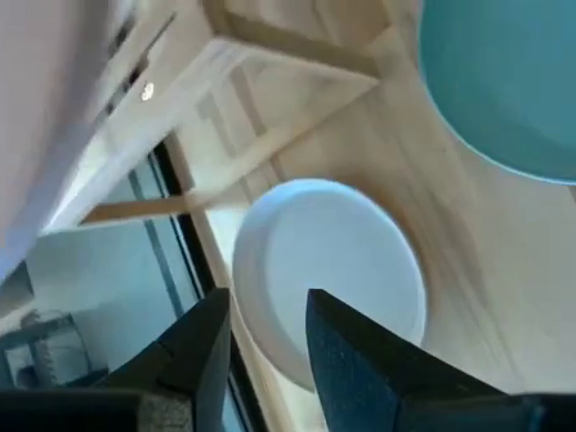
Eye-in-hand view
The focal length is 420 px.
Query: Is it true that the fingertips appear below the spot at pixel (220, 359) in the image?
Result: no
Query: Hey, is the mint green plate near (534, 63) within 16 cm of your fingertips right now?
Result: no
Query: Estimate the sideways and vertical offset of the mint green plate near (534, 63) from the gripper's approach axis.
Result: right by 15.9 cm and up by 6.7 cm
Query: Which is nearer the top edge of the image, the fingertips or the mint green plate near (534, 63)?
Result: the mint green plate near (534, 63)
